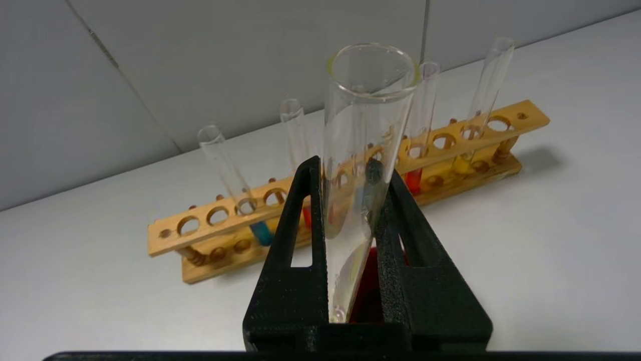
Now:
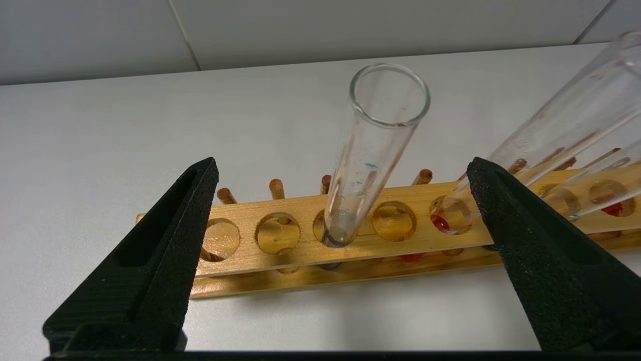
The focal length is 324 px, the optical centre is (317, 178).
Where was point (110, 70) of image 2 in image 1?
[126, 166]
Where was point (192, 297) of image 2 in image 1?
[189, 280]
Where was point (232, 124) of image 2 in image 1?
[205, 180]
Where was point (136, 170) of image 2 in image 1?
[149, 221]
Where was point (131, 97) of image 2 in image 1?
[141, 179]
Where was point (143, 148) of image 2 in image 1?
[152, 207]
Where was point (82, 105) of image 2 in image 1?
[111, 191]
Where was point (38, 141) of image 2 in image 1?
[87, 219]
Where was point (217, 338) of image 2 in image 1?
[207, 303]
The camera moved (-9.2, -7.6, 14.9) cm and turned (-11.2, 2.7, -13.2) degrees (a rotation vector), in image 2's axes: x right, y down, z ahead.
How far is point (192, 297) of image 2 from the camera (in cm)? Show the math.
Match in image 1: (189, 280)
Lens distortion: small
With the camera's turn undone = (189, 280) rotated by (11.2, -2.7, 13.2) degrees = (163, 183)
Disparity in y = 183 - 297 = -114 px
Pixels from centre = 183 - 178 = 5 px
Depth = (focal length × move down - pixels from centre × move ahead) / disparity = (324 × (-7.6) - 5 × 14.9) / (-114) = (-2462.4 - 74.5) / (-114) = -2536.9 / (-114) = 22.3 cm
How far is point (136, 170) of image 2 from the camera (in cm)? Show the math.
Match in image 1: (149, 221)
Lens distortion: small
With the camera's turn undone = (149, 221) rotated by (11.2, -2.7, 13.2) degrees = (130, 116)
Disparity in y = 116 - 170 = -54 px
Pixels from centre = 116 - 178 = -62 px
Depth = (focal length × move down - pixels from centre × move ahead) / disparity = (324 × (-7.6) - (-62) × 14.9) / (-54) = (-2462.4 - (-923.8)) / (-54) = -1538.6 / (-54) = 28.5 cm
